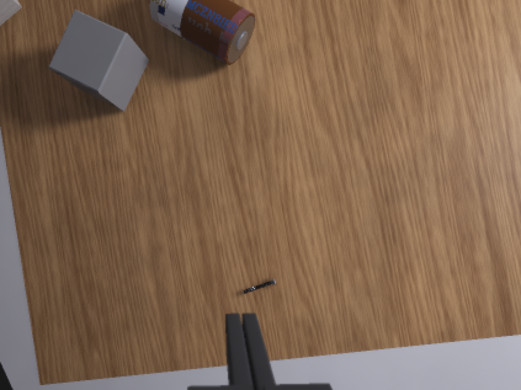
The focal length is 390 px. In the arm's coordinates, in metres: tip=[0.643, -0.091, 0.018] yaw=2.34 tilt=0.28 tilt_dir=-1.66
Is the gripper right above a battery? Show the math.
Battery: at (201, 16)
Spot straight below the gripper: (260, 290)
Error right in the picture ≈ -0.030 m
Error up in the picture ≈ 0.172 m
Picture right, in the arm's axes = (cos(yaw), sin(yaw)) = (cos(2.34), sin(2.34)) = (-0.696, 0.718)
Picture up, in the arm's axes = (-sin(yaw), cos(yaw)) = (-0.718, -0.696)
Move = error right × picture right + error up × picture up = -0.030 × (-0.696, 0.718) + 0.172 × (-0.718, -0.696) = (-0.103, -0.141) m
Goal = tip + move = (0.643, -0.091) + (-0.103, -0.141) = (0.540, -0.232) m
Distance to move = √((-0.103)² + (-0.141)²) = 0.175 m
Lined up (within 0.02 m)? 0.175 ≥ 0.02, so no
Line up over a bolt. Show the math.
Bolt: at (260, 286)
Spot straight below the gripper: (260, 290)
Error right in the picture ≈ 0.000 m
Error up in the picture ≈ 0.003 m
Picture right, in the arm's axes = (cos(yaw), sin(yaw)) = (cos(2.34), sin(2.34)) = (-0.696, 0.718)
Picture up, in the arm's axes = (-sin(yaw), cos(yaw)) = (-0.718, -0.696)
Move = error right × picture right + error up × picture up = 0.000 × (-0.696, 0.718) + 0.003 × (-0.718, -0.696) = (-0.002, -0.002) m
Goal = tip + move = (0.643, -0.091) + (-0.002, -0.002) = (0.641, -0.093) m
Distance to move = √((-0.002)² + (-0.002)²) = 0.003 m
Lined up to begin with (within 0.02 m)? 0.003 < 0.02, so yes
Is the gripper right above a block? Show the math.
Block: at (99, 60)
Spot straight below the gripper: (260, 290)
Error right in the picture ≈ -0.094 m
Error up in the picture ≈ 0.148 m
Picture right, in the arm's axes = (cos(yaw), sin(yaw)) = (cos(2.34), sin(2.34)) = (-0.696, 0.718)
Picture up, in the arm's axes = (-sin(yaw), cos(yaw)) = (-0.718, -0.696)
Move = error right × picture right + error up × picture up = -0.094 × (-0.696, 0.718) + 0.148 × (-0.718, -0.696) = (-0.041, -0.170) m
Goal = tip + move = (0.643, -0.091) + (-0.041, -0.170) = (0.602, -0.261) m
Distance to move = √((-0.041)² + (-0.170)²) = 0.175 m
Lined up (within 0.02 m)? 0.175 ≥ 0.02, so no
